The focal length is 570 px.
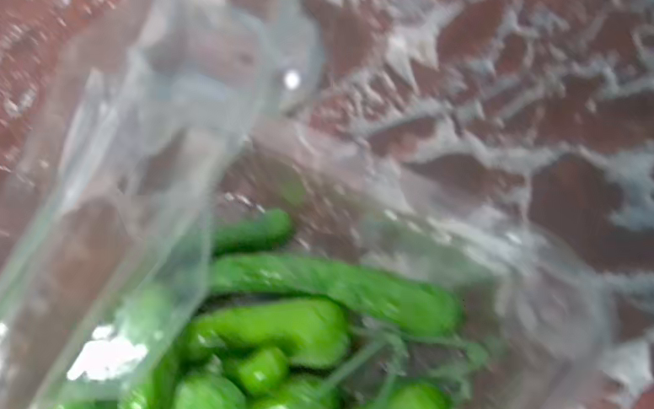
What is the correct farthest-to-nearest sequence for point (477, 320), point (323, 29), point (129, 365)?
point (323, 29), point (477, 320), point (129, 365)

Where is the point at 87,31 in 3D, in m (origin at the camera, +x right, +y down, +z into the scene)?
(-0.102, -0.071, 0.239)

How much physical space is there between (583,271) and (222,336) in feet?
0.330

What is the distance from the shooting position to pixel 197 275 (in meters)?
0.183

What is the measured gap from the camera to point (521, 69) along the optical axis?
0.671 feet

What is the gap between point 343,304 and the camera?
17.8 centimetres

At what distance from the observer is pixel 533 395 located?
184 mm

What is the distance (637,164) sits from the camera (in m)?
0.194

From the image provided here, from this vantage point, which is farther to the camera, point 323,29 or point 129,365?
point 323,29

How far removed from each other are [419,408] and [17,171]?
0.186m

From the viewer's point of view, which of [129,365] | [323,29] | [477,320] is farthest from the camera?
[323,29]

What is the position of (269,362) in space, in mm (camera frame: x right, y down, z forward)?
(-16, 42, 163)

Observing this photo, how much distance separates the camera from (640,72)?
0.653 ft

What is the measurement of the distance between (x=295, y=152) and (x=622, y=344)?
10.6cm

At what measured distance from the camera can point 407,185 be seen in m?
0.202

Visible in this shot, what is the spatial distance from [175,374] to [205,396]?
0.060 ft

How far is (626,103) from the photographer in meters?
0.198

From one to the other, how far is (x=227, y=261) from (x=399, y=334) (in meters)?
0.056

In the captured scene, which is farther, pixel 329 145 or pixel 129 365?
pixel 329 145

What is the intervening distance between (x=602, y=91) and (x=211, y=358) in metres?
0.129

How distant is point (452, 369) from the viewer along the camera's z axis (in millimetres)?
186

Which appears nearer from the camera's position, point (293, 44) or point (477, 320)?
point (477, 320)

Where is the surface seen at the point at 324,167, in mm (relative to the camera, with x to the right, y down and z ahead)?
(-3, -11, 208)
